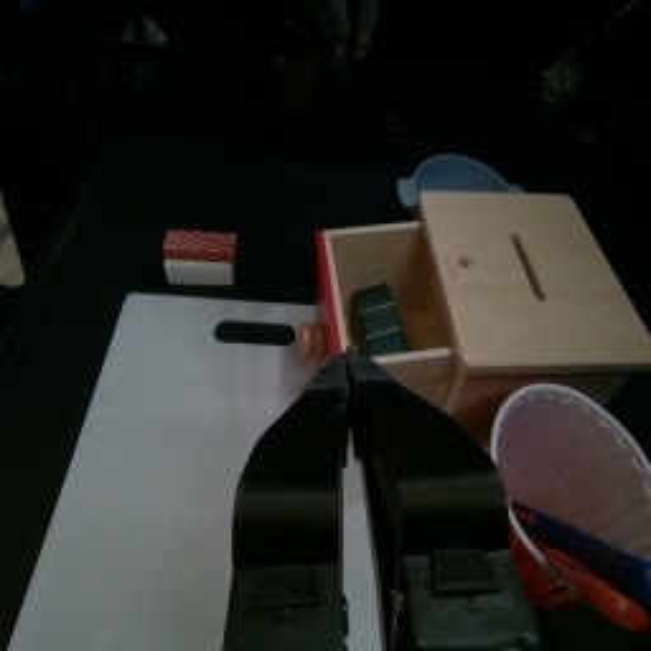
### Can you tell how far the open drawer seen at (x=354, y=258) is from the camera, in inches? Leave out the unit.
14.6

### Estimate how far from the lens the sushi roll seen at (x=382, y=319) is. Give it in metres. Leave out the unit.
0.372

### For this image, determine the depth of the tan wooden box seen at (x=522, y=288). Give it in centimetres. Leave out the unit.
31.6

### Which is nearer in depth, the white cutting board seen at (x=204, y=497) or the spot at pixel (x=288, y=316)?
white cutting board seen at (x=204, y=497)

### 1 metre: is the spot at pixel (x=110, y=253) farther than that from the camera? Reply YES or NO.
NO

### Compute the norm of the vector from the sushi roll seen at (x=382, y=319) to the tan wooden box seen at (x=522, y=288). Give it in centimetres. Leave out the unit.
11.9

